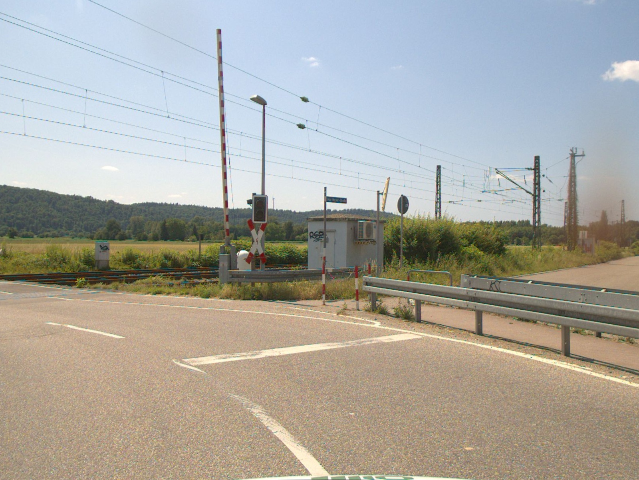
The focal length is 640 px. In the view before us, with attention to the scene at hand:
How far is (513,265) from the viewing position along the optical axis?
35.6m

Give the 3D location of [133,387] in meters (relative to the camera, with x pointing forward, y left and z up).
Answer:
(6.77, 1.95, -1.47)

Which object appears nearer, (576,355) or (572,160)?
(576,355)

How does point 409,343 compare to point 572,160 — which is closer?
point 409,343

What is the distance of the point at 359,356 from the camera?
846 centimetres

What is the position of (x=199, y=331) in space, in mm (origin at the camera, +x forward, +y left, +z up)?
(11023, 2044, -1482)

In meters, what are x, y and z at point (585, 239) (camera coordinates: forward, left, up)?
(70.15, -29.11, 0.12)

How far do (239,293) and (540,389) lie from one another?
485 inches

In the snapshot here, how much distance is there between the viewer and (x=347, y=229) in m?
22.7

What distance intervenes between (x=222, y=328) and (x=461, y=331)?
4.17 m

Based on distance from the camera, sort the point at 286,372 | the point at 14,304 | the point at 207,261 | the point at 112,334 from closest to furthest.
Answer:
the point at 286,372 < the point at 112,334 < the point at 14,304 < the point at 207,261

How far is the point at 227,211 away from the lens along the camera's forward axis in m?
19.4

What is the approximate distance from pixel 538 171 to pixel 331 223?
1511 inches

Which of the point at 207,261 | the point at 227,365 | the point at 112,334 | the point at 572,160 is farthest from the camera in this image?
the point at 572,160

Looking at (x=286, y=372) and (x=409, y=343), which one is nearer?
(x=286, y=372)

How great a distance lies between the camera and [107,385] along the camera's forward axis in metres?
6.79

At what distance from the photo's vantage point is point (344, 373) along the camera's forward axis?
7.39 m

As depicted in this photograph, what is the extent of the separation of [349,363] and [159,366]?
2305 millimetres

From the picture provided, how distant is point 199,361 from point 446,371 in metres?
3.11

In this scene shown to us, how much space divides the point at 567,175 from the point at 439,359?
216 feet

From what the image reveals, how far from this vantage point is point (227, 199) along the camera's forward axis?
19.3 meters

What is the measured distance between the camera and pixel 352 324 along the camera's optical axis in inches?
468

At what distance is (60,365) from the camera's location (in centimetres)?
824
